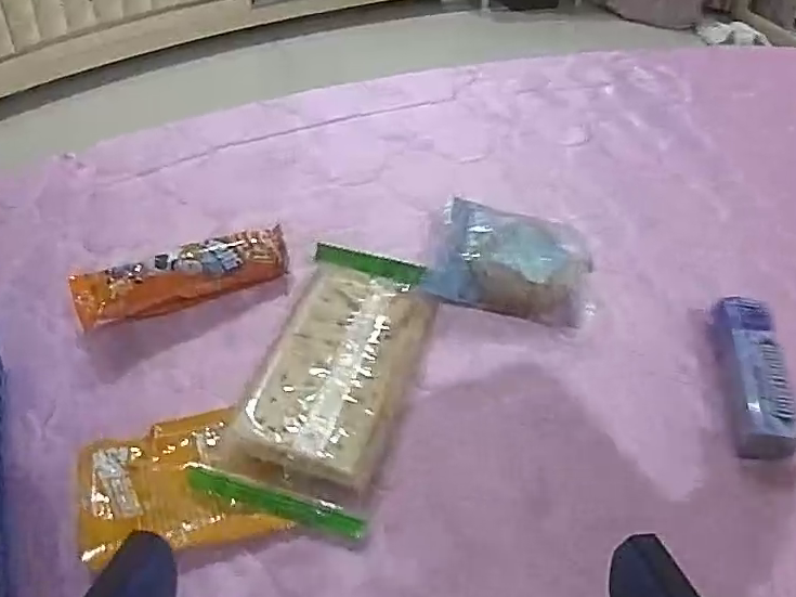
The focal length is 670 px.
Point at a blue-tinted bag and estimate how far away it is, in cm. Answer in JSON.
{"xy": [510, 272], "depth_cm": 29.7}
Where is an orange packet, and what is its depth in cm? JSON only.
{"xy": [142, 483], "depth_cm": 24.6}
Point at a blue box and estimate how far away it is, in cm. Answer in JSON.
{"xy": [756, 379], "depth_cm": 26.0}
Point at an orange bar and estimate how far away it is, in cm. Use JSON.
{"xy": [177, 276], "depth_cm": 29.2}
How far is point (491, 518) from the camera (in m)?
0.243
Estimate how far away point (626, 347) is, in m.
0.296
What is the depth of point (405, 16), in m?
1.542
